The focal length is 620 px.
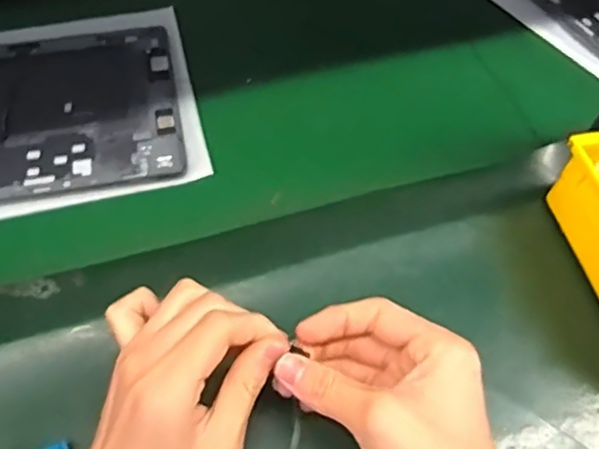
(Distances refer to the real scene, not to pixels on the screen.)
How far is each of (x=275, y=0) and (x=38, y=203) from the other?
39.1cm

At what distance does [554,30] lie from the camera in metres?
0.595

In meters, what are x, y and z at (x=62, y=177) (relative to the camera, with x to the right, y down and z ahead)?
(-0.183, -0.037, 0.462)

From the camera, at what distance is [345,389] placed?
0.325m

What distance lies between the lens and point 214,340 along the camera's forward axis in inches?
12.33

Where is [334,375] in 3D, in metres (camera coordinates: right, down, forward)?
(0.016, 0.074, 0.331)

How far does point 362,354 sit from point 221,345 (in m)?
0.089

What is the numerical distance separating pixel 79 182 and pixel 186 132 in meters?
0.091

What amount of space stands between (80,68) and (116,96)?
0.048 metres

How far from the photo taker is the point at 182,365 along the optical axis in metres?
0.301

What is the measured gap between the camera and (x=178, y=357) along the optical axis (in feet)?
1.006

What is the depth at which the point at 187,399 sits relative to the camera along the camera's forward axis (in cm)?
30.2

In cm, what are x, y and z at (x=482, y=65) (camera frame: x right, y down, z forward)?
(16.3, -14.6, 55.5)

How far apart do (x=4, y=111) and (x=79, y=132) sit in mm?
67

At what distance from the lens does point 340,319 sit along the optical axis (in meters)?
0.349

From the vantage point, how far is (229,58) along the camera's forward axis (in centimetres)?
71.4

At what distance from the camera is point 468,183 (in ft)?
1.563
